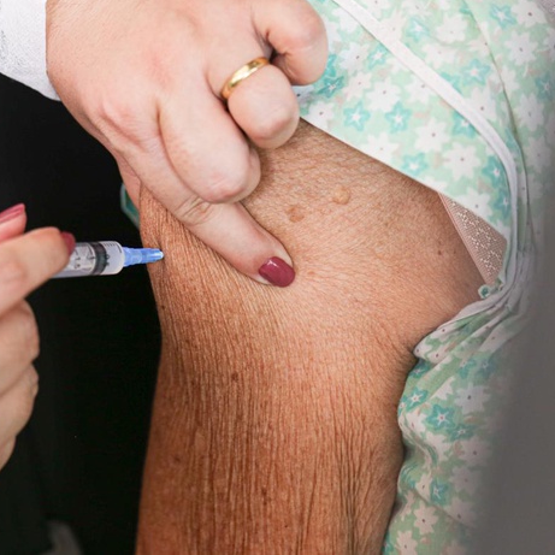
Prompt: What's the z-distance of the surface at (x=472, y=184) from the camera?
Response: The depth is 37.9 centimeters.

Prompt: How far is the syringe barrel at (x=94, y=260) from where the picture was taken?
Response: Maybe 38.2 centimeters.

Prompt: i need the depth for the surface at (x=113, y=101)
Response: The depth is 38.0 centimeters.

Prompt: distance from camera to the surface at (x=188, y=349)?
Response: About 42.0 centimeters.

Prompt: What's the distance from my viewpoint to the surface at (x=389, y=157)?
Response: Roughly 38.4 centimeters from the viewpoint.

